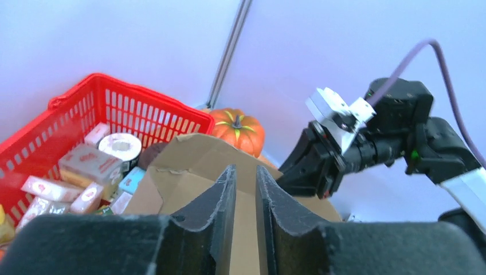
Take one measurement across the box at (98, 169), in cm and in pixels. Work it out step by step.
True span ≈ 12.8 cm
Endpoints: (71, 150), (118, 184)
Span in pixels = √((118 − 71)² + (184 − 150)²) = 58 px
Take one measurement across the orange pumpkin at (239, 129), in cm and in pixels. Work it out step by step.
True span ≈ 20.8 cm
Endpoints: (209, 113), (263, 142)
Span in pixels = √((263 − 209)² + (142 − 113)²) = 61 px
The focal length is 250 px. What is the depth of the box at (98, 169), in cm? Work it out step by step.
Distance = focal length × true span ÷ span in pixels = 250 × 12.8 ÷ 58 = 55.2 cm
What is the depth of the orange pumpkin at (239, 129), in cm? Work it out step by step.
Distance = focal length × true span ÷ span in pixels = 250 × 20.8 ÷ 61 = 85.2 cm
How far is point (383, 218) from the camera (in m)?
0.867
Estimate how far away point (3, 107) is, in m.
0.484
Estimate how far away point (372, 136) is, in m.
0.328
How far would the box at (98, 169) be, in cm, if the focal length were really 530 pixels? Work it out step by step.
Distance = focal length × true span ÷ span in pixels = 530 × 12.8 ÷ 58 = 117.0 cm
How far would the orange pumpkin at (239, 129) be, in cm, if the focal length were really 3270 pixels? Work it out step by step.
Distance = focal length × true span ÷ span in pixels = 3270 × 20.8 ÷ 61 = 1115.0 cm
